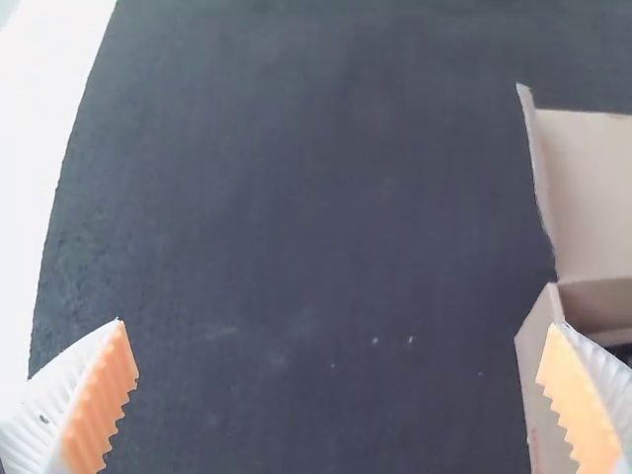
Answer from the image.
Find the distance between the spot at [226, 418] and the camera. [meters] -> 0.355 meters
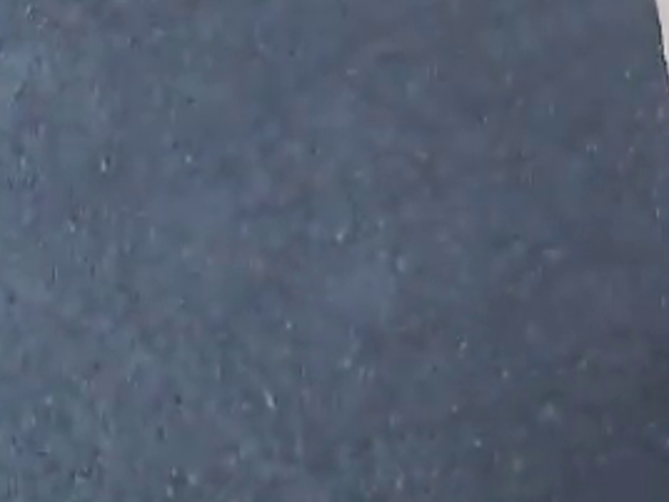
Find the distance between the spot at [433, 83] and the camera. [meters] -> 0.280 meters
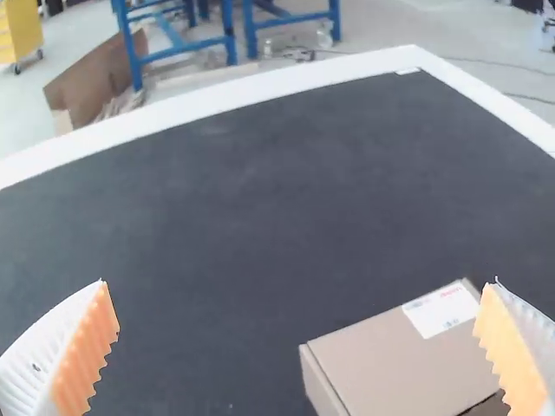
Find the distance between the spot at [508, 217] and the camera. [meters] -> 0.642 meters
